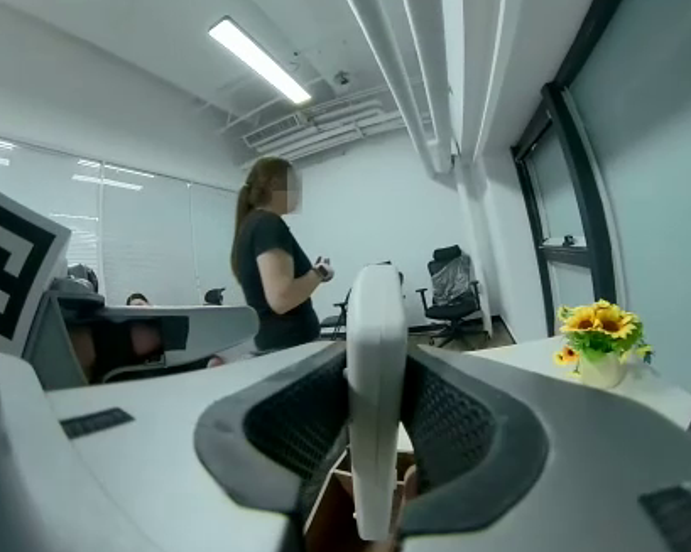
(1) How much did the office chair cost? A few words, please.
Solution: Can't tell from the photo.
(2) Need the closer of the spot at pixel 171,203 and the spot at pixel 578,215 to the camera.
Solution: The spot at pixel 578,215 sits closer.
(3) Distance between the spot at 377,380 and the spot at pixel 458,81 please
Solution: It comes to 1.75 m.
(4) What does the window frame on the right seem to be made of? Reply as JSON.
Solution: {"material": "metal"}
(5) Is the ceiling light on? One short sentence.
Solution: Yes, the ceiling light is on.
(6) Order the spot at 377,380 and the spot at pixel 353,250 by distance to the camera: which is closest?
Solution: The spot at 377,380, it seems.
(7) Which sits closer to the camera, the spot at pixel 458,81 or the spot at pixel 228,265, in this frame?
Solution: That's the spot at pixel 458,81.
